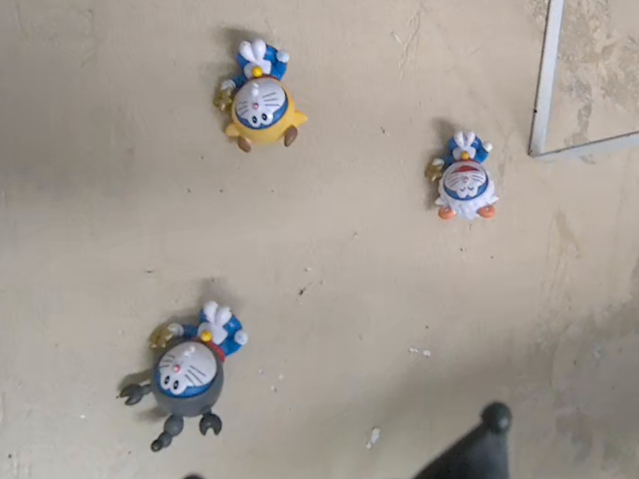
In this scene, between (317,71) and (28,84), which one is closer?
(28,84)

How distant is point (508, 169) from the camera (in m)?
0.387

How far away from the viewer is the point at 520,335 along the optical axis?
38.2 centimetres

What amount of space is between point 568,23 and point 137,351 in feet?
1.136

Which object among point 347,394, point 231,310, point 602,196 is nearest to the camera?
point 231,310

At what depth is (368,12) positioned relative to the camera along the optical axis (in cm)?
34.4

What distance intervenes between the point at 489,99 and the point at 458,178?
73mm

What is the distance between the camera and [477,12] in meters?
0.381

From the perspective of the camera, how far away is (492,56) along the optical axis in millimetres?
386

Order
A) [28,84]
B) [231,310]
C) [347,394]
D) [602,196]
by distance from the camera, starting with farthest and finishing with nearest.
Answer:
[602,196] > [347,394] > [231,310] > [28,84]

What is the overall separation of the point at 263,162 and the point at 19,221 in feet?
0.344

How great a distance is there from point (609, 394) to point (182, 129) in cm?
32.7

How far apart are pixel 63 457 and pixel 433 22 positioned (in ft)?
0.917

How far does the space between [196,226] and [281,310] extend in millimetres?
56

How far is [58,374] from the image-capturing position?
26.8cm

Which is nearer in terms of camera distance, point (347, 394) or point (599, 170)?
point (347, 394)

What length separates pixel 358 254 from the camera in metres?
0.332

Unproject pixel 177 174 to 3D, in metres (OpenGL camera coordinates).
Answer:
(-0.062, 0.029, -0.293)

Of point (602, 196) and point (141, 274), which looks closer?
point (141, 274)

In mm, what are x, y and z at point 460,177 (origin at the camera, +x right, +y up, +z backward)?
(79, 33, -339)

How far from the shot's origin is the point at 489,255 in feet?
1.226

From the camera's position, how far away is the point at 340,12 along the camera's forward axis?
13.18 inches

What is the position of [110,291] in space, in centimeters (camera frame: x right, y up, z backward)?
(-8.5, -1.9, -27.7)
